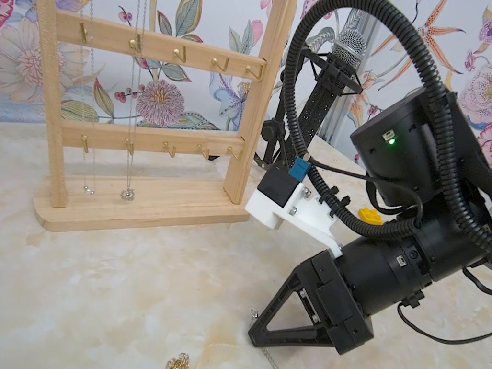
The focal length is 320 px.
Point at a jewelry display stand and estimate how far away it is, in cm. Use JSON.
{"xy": [171, 200], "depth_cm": 40.7}
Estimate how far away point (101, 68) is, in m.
0.525
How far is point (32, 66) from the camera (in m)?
0.474
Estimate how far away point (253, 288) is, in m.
0.349
